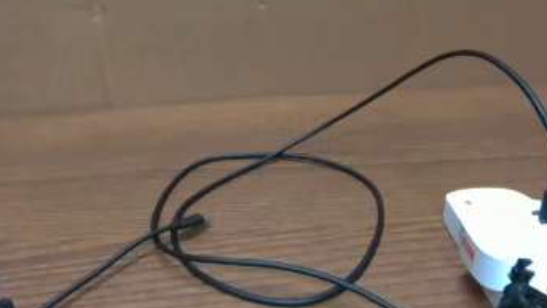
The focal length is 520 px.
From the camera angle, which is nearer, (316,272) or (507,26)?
(316,272)

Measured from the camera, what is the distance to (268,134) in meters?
0.55

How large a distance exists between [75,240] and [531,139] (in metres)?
0.43

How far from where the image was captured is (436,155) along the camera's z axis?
497 millimetres

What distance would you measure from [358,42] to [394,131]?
0.13 m

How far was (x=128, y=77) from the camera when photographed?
615mm

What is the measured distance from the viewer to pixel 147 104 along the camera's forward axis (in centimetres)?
63.0

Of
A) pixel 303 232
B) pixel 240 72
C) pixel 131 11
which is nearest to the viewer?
pixel 303 232

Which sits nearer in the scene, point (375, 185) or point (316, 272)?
point (316, 272)

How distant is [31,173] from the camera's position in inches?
19.68

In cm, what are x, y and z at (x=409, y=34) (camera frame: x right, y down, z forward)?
(15.7, -14.0, 60.4)

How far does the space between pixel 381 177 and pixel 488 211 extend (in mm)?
131

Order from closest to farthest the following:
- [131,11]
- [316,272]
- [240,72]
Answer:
[316,272], [131,11], [240,72]

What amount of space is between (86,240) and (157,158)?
12.8 cm

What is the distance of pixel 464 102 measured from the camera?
0.59 metres

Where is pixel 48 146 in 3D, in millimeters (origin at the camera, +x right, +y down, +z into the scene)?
(-244, -9, 549)

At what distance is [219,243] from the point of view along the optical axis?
1.307 feet

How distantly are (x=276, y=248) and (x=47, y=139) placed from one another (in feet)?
1.04

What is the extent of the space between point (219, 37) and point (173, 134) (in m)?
0.13

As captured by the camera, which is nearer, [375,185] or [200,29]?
[375,185]

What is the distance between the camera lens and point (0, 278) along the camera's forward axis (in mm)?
372

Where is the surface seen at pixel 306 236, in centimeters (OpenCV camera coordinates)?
(2.5, 6.2, 40.0)

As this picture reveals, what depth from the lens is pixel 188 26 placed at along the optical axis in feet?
1.93
